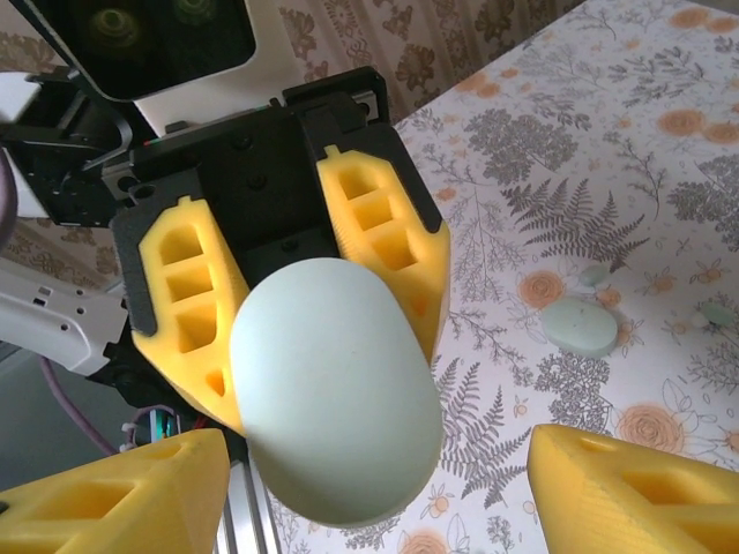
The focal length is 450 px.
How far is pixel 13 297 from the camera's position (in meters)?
0.34

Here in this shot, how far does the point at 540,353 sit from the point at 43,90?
1.267 ft

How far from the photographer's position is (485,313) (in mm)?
435

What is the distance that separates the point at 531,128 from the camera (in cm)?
54.6

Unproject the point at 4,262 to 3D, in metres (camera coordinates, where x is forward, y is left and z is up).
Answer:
(0.352, 0.291, 0.011)

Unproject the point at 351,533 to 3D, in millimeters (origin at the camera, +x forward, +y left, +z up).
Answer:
(374, 18, -215)

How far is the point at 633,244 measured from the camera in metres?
0.41

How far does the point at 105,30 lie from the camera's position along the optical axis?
9.5 centimetres

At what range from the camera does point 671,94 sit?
49.0 centimetres

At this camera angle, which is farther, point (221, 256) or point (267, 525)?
point (267, 525)

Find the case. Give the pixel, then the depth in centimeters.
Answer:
(335, 387), 9.0 centimeters

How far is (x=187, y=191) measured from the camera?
0.12 m

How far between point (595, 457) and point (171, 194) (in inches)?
4.63

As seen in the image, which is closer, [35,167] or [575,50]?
[35,167]

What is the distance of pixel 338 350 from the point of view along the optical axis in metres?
0.09

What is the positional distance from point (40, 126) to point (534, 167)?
0.46 m

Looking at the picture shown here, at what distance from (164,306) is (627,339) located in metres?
0.37

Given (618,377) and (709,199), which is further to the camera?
(709,199)
